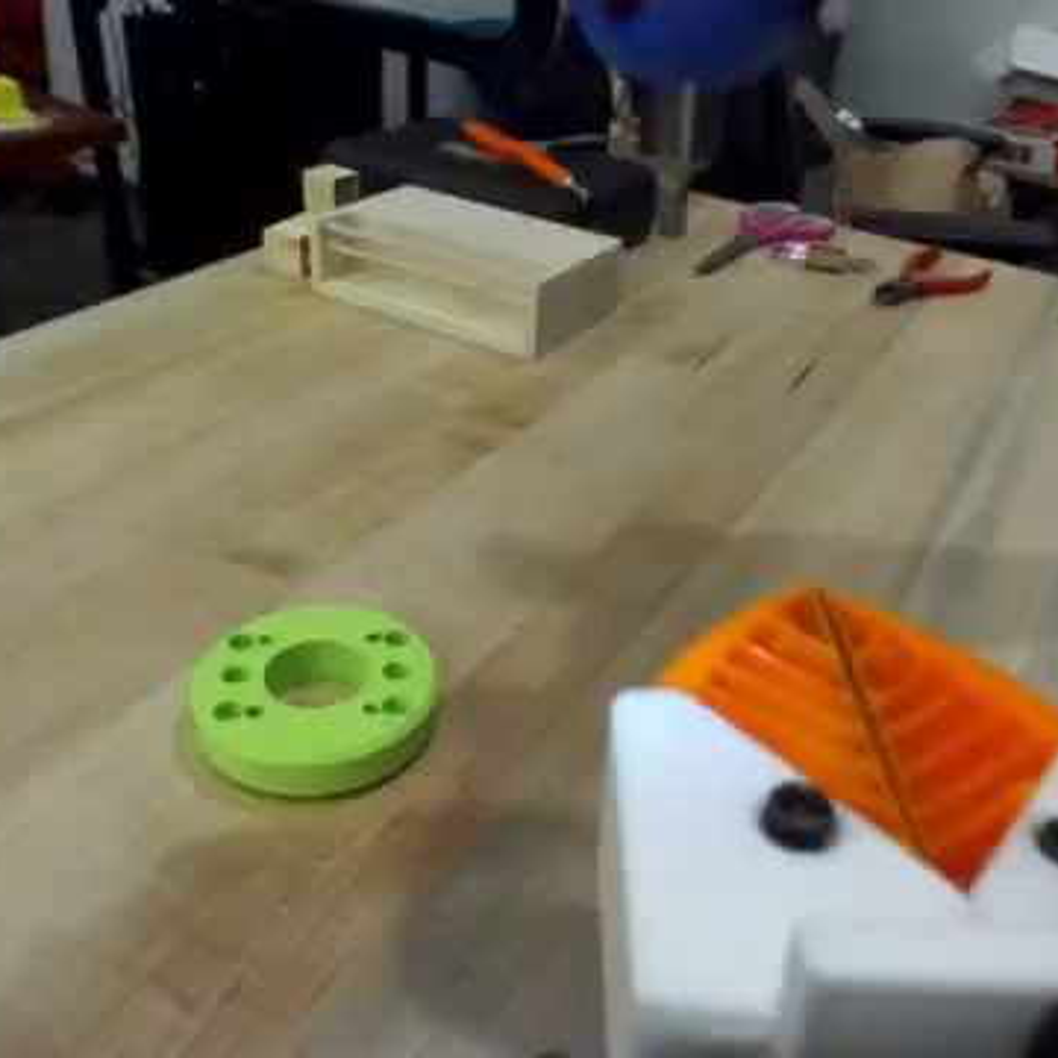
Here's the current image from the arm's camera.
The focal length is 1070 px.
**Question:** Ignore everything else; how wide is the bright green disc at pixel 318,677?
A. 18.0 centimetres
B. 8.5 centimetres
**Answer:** B. 8.5 centimetres

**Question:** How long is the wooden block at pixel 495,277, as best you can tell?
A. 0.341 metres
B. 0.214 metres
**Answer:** B. 0.214 metres

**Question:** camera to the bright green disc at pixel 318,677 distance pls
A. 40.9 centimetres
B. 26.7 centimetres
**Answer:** A. 40.9 centimetres

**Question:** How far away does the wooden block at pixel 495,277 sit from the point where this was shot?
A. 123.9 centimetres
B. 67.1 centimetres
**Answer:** B. 67.1 centimetres

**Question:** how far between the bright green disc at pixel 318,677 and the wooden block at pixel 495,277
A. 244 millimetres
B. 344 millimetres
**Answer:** B. 344 millimetres

